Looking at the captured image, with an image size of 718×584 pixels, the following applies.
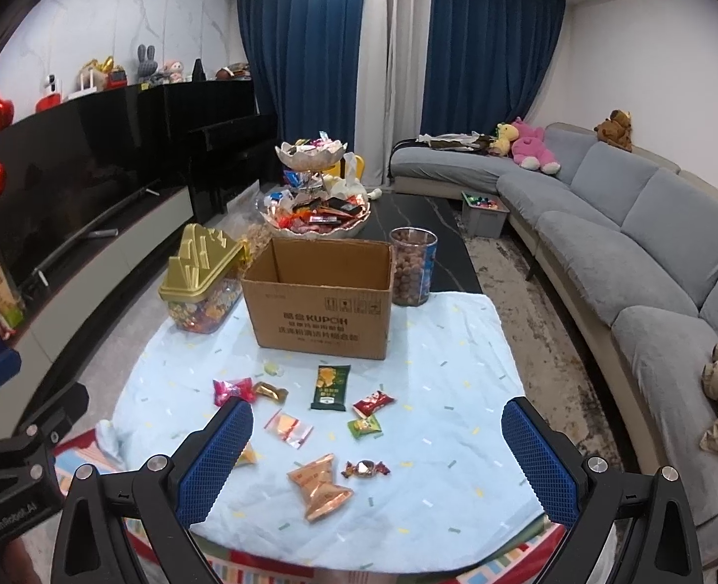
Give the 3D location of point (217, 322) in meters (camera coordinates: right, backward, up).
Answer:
(-0.287, -0.570, -0.059)

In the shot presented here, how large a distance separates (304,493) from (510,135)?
2756mm

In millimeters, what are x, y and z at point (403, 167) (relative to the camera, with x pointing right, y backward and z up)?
(289, -1930, 847)

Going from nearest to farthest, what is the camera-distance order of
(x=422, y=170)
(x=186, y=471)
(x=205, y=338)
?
(x=186, y=471) → (x=205, y=338) → (x=422, y=170)

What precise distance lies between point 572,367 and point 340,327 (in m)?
1.002

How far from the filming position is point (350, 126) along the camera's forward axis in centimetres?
241.2

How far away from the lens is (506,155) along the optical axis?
7.173 ft

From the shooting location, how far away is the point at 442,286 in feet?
2.277

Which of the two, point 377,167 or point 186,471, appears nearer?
point 186,471

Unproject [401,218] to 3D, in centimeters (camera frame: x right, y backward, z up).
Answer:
(14.2, -101.4, 25.1)

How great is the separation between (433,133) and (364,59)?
3.040 feet

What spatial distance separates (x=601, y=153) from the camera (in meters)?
1.396

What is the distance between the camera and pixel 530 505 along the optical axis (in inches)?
11.01

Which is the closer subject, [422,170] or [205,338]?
[205,338]

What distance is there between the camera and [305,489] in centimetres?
30.2

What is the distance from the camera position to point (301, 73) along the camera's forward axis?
216.5 cm

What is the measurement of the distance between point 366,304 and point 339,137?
2482 mm

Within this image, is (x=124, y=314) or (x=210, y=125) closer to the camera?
(x=124, y=314)

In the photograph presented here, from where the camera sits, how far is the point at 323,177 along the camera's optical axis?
1090 millimetres

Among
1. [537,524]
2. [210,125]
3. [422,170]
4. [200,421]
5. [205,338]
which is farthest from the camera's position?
[422,170]

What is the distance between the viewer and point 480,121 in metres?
2.302

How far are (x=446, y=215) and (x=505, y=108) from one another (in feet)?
6.676

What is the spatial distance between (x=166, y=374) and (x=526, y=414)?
1.875 ft
